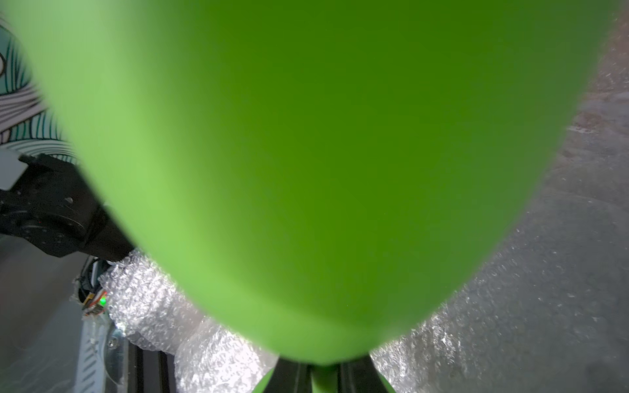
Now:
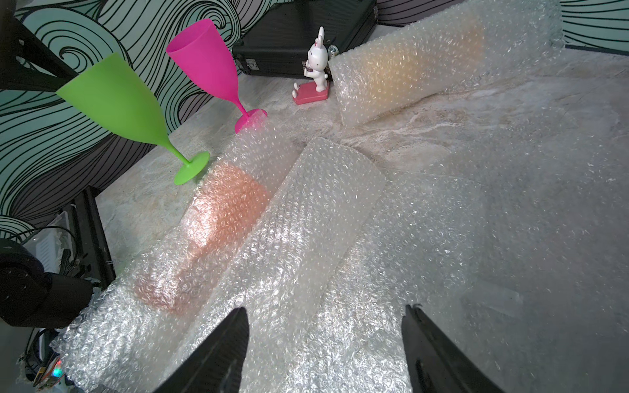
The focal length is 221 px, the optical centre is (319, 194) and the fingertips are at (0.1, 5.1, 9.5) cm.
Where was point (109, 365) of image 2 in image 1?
[148, 315]
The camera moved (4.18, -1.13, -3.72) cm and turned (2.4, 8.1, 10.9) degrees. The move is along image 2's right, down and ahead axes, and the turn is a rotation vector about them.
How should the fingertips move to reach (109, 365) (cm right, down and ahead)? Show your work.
Same point in image 1: (148, 315)
Lens distortion: small, but non-square pixels can throw off triangulation
Estimated depth: about 21.7 cm
Right of the camera: about -20.7 cm
Down from the camera: about 15.7 cm
From the fingertips = (right, down, depth) - fingertips = (-20.7, 15.7, 21.7) - (0.1, 5.1, 9.5) = (-20.8, 10.6, 12.2) cm
Between the fingers? no
